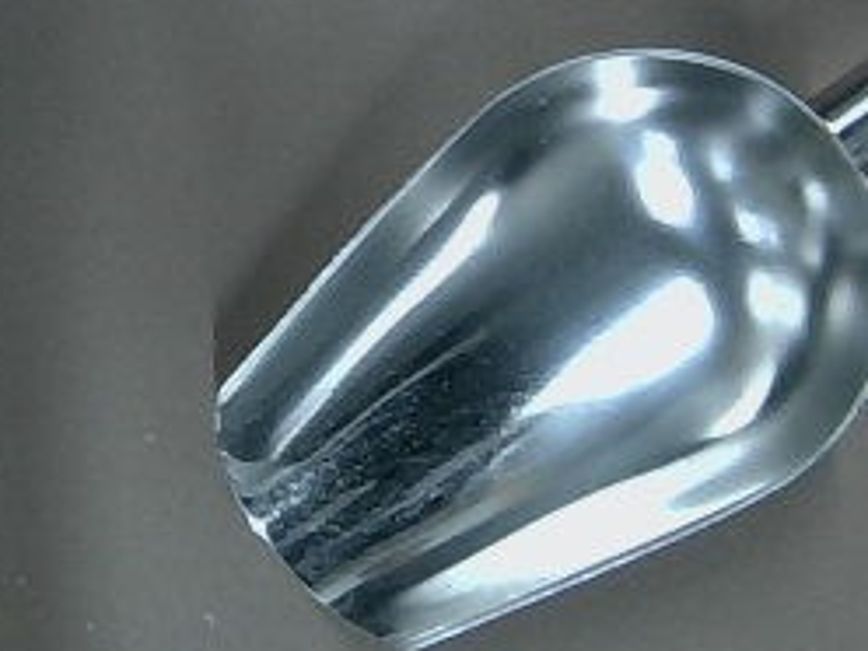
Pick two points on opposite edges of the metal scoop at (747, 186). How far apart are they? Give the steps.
Physical size: about 7.9 cm
Edge pixels: (681, 53), (858, 407)
Apparent size = sqrt((858 - 681)^2 + (407 - 53)^2) = 396 px
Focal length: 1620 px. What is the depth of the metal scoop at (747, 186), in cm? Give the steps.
Distance = focal length * physical size / apparent size = 1620 * 7.9 / 396 = 32.3 cm
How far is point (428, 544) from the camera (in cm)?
35.5
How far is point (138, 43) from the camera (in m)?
0.372
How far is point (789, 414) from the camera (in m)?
0.331
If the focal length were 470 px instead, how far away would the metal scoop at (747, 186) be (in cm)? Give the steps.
Distance = focal length * physical size / apparent size = 470 * 7.9 / 396 = 9.4 cm
